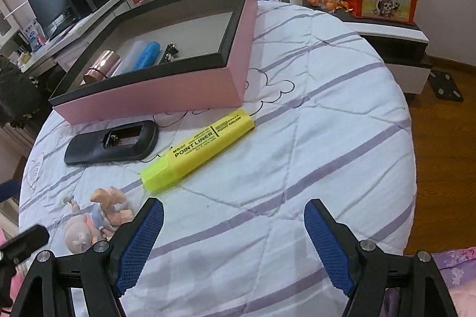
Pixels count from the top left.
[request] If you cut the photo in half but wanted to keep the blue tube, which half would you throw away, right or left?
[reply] right
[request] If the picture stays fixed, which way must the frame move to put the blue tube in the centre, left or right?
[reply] left
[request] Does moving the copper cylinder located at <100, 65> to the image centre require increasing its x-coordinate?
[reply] yes
